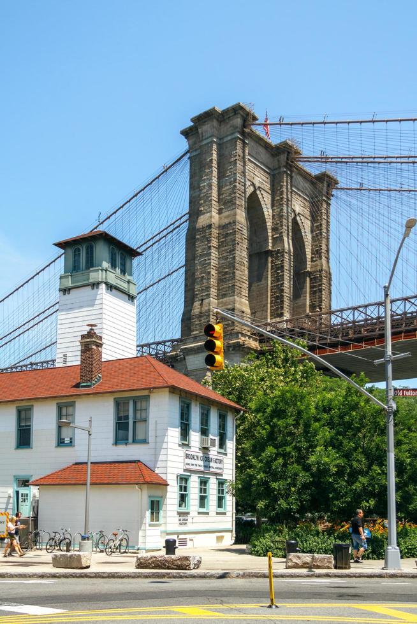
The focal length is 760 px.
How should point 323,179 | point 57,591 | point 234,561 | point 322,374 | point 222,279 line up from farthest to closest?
1. point 323,179
2. point 222,279
3. point 322,374
4. point 234,561
5. point 57,591

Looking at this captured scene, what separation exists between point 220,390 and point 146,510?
13.6 m

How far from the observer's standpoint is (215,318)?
5538cm

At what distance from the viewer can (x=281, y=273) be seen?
59312 millimetres

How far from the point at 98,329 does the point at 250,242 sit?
70.0 feet

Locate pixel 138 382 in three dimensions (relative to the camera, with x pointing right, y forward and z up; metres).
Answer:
(-2.86, 31.03, -2.89)

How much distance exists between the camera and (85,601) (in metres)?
14.1

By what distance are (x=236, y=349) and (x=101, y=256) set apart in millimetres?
11783

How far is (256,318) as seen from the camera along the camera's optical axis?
190 feet

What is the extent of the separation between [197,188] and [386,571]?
42.7 meters

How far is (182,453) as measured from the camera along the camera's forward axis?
1218 inches

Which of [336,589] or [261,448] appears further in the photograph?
[261,448]

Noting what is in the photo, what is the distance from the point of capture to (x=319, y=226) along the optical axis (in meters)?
69.6

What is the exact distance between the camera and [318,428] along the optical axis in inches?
1102

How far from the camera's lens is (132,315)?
4797 centimetres

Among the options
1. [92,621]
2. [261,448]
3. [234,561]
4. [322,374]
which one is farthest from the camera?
[322,374]

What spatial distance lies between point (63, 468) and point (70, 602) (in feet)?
57.6

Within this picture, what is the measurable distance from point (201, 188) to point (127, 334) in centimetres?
1725

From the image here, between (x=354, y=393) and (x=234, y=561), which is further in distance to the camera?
(x=354, y=393)

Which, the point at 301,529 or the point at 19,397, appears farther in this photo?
the point at 19,397

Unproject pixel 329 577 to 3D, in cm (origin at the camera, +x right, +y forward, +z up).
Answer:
(318, 1997, -695)

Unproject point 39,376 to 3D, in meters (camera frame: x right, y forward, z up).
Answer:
(-7.97, 36.06, -3.06)

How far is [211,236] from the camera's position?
56281mm
